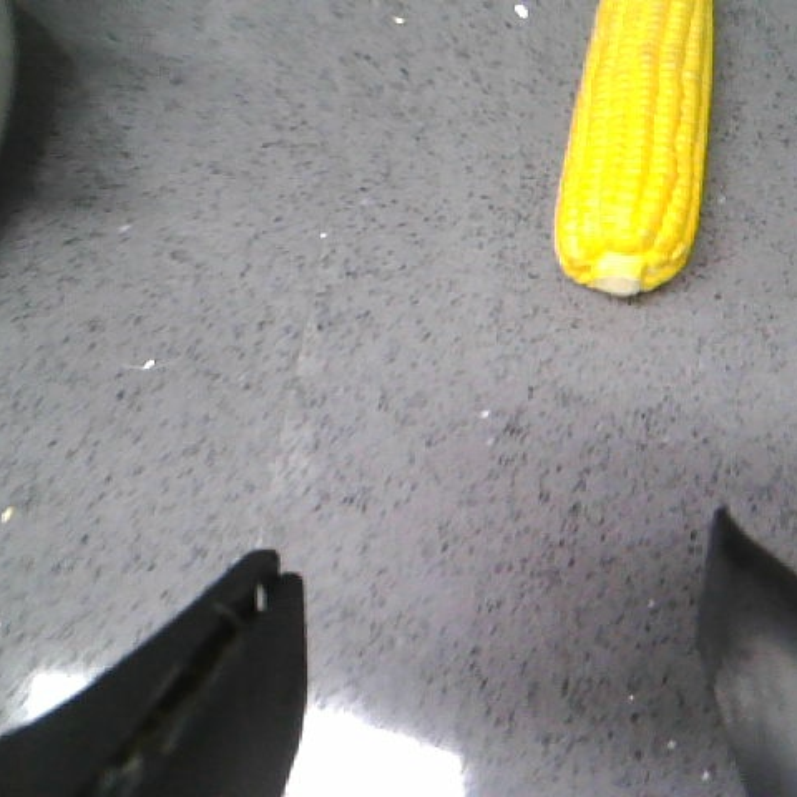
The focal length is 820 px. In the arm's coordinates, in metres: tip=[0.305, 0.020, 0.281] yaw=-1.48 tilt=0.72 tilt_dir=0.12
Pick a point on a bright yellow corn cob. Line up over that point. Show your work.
Bright yellow corn cob: pixel (630, 191)
Spot straight below the gripper: (520, 653)
Gap right in the picture: about 0.043 m
Gap up in the picture: about 0.145 m
Picture right, in the arm's axes = (cos(yaw), sin(yaw)) = (cos(-1.48), sin(-1.48)) = (0.091, -0.996)
Picture up, in the arm's axes = (-sin(yaw), cos(yaw)) = (0.996, 0.091)
Move = gap right * picture right + gap up * picture up = 0.043 * (0.091, -0.996) + 0.145 * (0.996, 0.091) = (0.148, -0.030) m
Target = tip + move = (0.305, 0.020) + (0.148, -0.030) = (0.453, -0.010) m
Distance to move = sqrt(0.148^2 + (-0.030)^2) = 0.151 m
Lined up before the move (within 0.02 m)? 0.151 >= 0.02, so no
